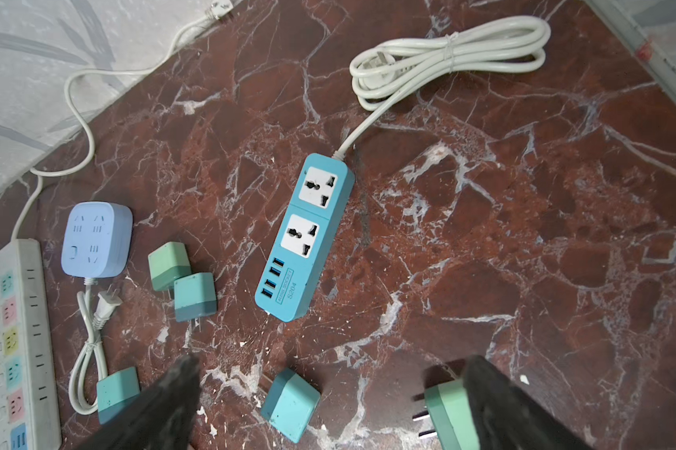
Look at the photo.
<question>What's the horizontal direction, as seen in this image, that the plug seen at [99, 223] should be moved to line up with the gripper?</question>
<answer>Right</answer>
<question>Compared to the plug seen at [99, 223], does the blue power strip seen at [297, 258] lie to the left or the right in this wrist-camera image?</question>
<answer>Right</answer>
